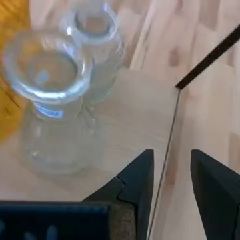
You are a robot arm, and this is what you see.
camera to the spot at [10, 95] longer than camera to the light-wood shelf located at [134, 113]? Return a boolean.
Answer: false
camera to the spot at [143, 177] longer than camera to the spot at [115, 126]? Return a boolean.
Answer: false
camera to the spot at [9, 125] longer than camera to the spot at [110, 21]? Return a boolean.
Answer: true
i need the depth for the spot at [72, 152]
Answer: approx. 225 millimetres
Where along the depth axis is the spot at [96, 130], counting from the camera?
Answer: approx. 236 millimetres
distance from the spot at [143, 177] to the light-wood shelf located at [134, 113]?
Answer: approx. 181 millimetres
